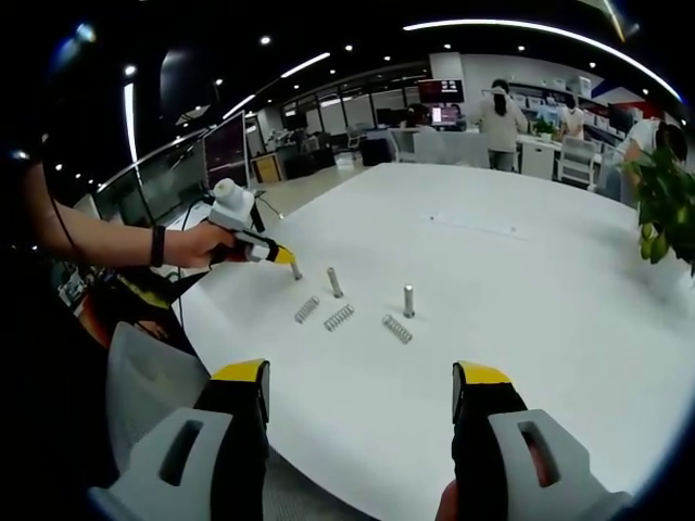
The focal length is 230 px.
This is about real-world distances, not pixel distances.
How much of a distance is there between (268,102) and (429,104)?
4853mm

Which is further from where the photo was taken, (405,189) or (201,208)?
(405,189)

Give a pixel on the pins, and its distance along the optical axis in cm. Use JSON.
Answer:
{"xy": [335, 282], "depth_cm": 38.2}

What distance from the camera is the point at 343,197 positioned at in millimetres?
836

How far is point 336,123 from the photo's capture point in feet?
17.561

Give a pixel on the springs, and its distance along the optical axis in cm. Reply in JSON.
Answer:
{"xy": [339, 318], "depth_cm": 35.8}

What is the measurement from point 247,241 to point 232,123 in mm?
439

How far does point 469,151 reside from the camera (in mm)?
1116

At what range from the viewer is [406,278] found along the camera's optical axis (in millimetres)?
409

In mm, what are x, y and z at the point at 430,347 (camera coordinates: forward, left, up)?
(286, -100, -111)

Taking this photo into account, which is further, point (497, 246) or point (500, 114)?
point (500, 114)

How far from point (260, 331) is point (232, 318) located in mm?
88

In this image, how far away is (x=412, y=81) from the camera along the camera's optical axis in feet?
14.183

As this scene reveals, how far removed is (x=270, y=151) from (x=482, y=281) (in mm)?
5531

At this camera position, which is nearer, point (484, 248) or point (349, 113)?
point (484, 248)

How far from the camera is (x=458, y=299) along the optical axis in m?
0.343

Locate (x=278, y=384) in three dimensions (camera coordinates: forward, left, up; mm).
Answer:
(276, 109, -166)

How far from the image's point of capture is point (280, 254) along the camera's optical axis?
1.315 feet

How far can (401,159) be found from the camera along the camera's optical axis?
2.268 metres
